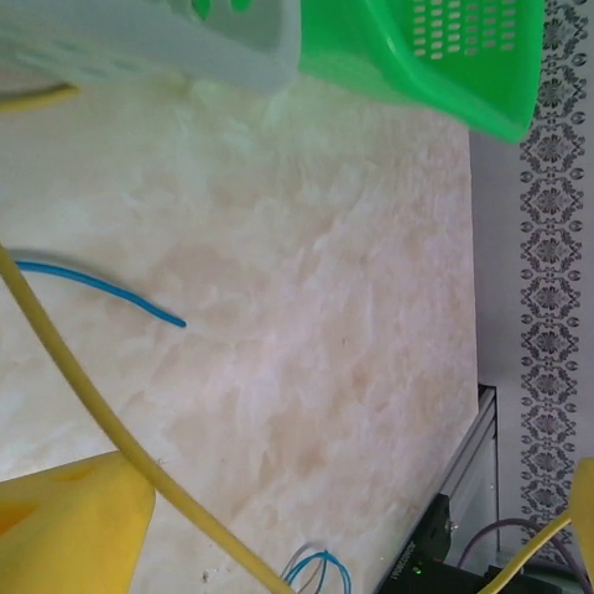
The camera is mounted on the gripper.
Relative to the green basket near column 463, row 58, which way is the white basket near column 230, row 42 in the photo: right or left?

left

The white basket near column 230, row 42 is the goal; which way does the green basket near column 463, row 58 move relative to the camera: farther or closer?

closer

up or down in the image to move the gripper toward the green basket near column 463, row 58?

up

